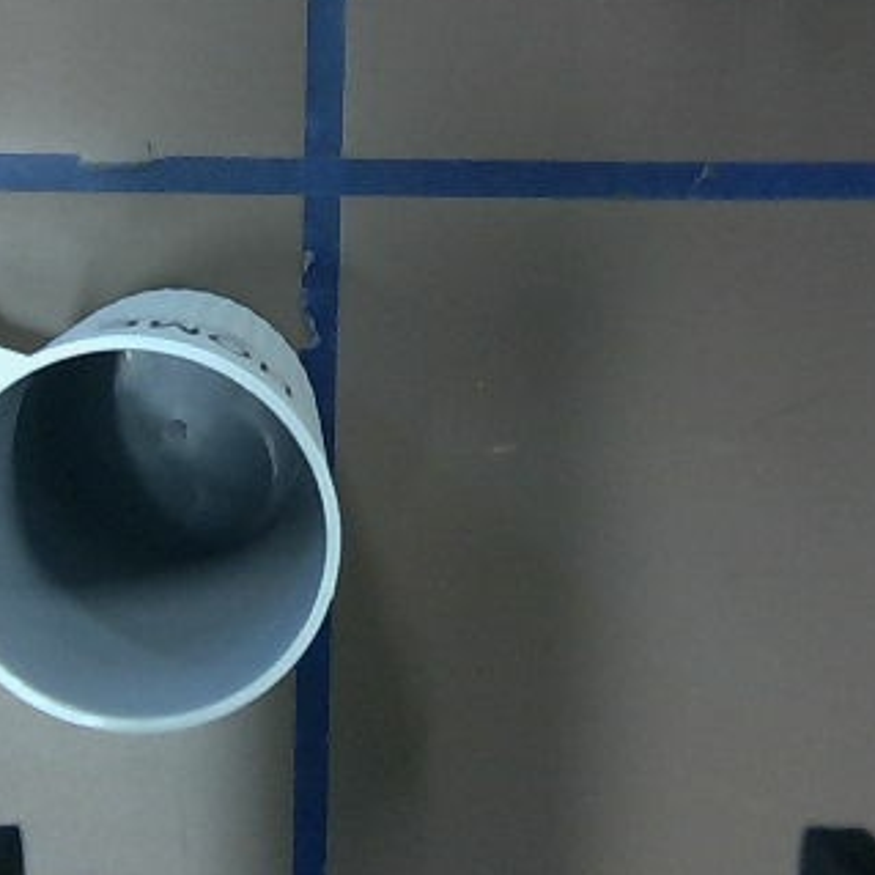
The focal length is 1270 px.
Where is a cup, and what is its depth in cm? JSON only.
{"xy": [122, 481], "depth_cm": 34.9}
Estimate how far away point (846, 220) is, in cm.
33.7
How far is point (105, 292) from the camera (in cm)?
33.8
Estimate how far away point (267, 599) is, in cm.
29.9
